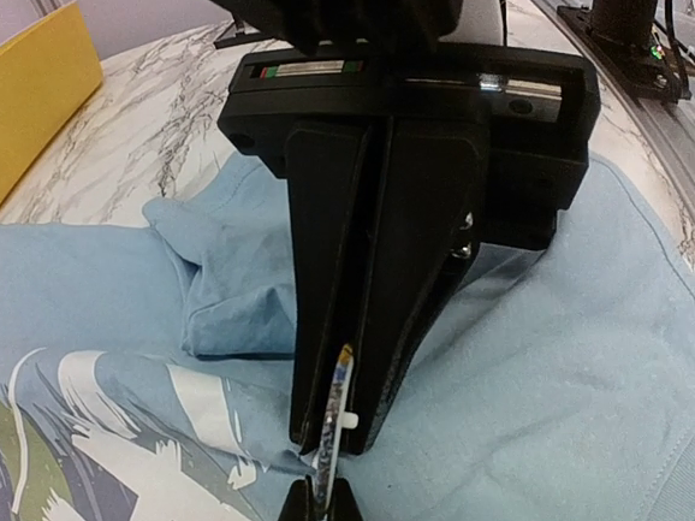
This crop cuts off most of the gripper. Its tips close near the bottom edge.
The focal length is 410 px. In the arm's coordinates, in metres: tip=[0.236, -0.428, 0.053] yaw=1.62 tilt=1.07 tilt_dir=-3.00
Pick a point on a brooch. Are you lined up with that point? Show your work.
Brooch: at (338, 401)
Going straight down, the gripper lands at: (342, 508)
Gap right in the image ≈ 0.008 m
Gap up in the image ≈ 0.020 m
Image right, in the arm's axes = (cos(yaw), sin(yaw)) = (cos(1.62), sin(1.62)) = (-0.049, 0.999)
Image up, in the arm's axes = (-sin(yaw), cos(yaw)) = (-0.999, -0.049)
Move = gap right * image right + gap up * image up = 0.008 * (-0.049, 0.999) + 0.020 * (-0.999, -0.049) = (-0.020, 0.007) m
New position = tip + move = (0.236, -0.428) + (-0.020, 0.007) = (0.216, -0.421) m
Distance to move = sqrt((-0.020)^2 + 0.007^2) = 0.021 m
Lined up (within 0.02 m)? 0.021 >= 0.02, so no
